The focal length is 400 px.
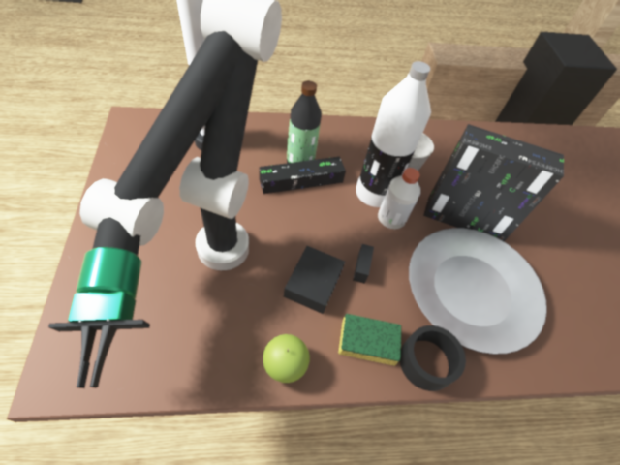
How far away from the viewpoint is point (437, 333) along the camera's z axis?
67.7 cm

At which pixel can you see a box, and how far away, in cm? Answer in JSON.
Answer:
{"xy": [301, 174], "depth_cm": 85.2}

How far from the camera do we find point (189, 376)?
0.637 metres

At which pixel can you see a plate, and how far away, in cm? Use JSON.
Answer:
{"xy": [478, 290], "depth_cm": 77.7}

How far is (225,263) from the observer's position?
724 millimetres

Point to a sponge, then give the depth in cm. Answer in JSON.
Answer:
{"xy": [370, 339], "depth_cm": 67.1}

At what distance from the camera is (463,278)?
2.587 ft

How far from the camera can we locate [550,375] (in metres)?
0.699

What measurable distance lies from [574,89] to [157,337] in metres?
1.617

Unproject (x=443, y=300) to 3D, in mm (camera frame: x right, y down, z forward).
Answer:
(252, 129, 756)

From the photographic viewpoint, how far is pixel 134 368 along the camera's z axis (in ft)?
2.082

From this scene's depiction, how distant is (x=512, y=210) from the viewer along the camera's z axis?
0.774m

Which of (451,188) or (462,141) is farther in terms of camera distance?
(451,188)

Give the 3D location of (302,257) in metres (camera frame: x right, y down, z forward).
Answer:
(-0.013, 0.046, 0.739)

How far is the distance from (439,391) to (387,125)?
462 mm

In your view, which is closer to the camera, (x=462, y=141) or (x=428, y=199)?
(x=462, y=141)

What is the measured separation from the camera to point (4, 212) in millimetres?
1581

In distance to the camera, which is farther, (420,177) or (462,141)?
(420,177)

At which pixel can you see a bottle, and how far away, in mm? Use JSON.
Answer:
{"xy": [395, 135], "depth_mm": 710}

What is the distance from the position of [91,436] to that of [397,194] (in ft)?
3.728

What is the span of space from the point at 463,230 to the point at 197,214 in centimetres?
55.2
